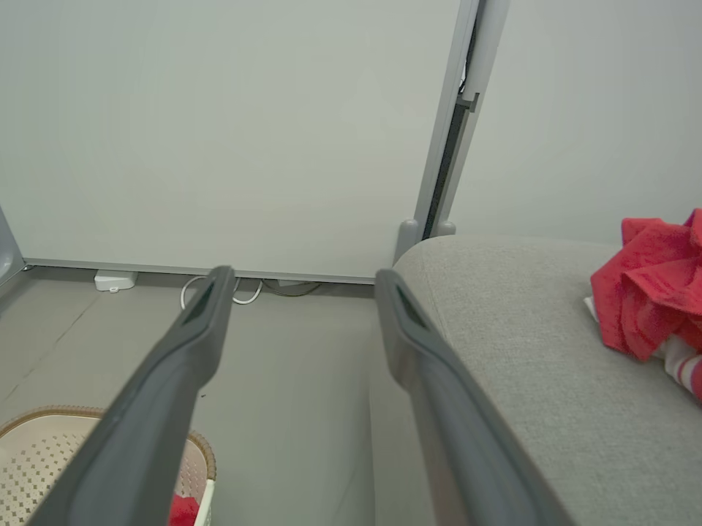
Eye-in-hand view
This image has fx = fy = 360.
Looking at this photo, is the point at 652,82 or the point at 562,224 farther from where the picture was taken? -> point at 562,224
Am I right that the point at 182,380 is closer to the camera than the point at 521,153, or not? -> Yes
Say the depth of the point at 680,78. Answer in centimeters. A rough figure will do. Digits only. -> 65
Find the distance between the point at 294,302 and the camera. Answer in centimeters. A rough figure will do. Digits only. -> 88
